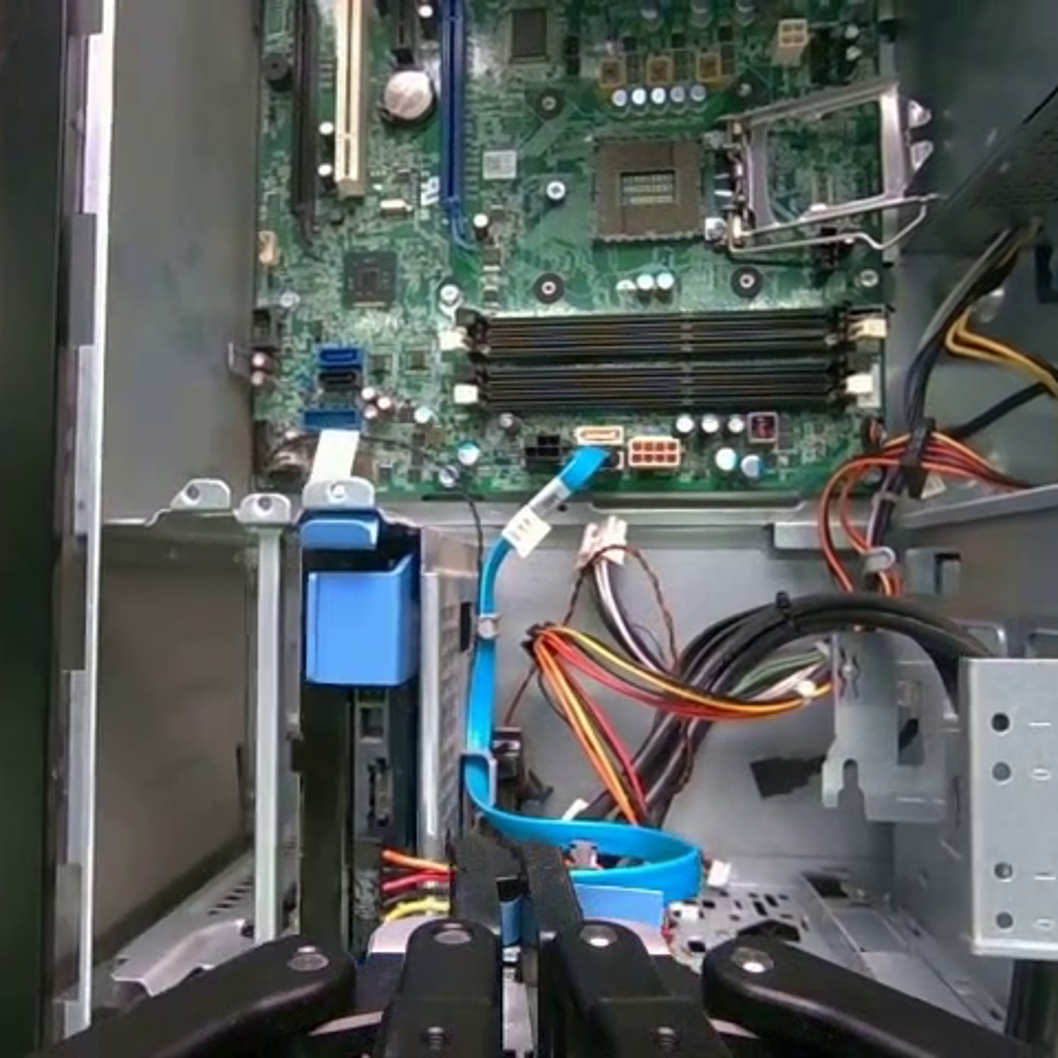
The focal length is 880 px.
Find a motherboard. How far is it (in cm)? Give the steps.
Position in the image: (541, 247)
Opposite edges: (258, 250), (882, 250)
Size in the image = 882 − 258 = 624 px
True size ≈ 24.0 cm
Depth = focal length × true size ÷ size in the image = 880 × 24.0 ÷ 624 = 33.8 cm
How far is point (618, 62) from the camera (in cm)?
33.5
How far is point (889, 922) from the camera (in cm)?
29.8
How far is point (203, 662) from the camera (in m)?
0.317
